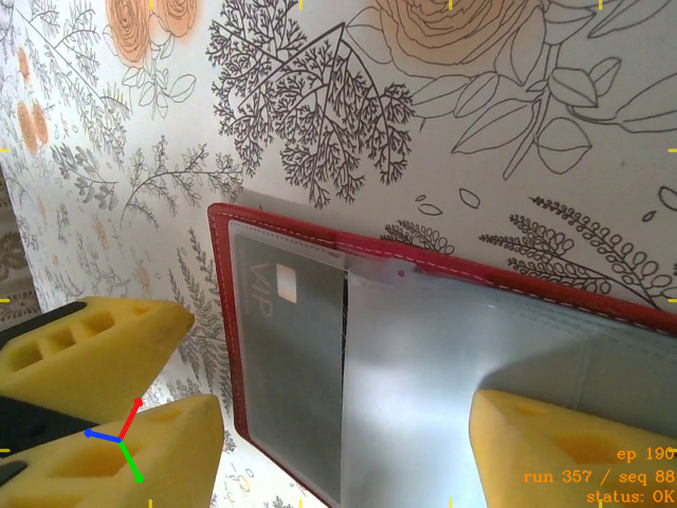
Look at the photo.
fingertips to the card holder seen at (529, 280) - right 4 cm, up 3 cm and forward 0 cm
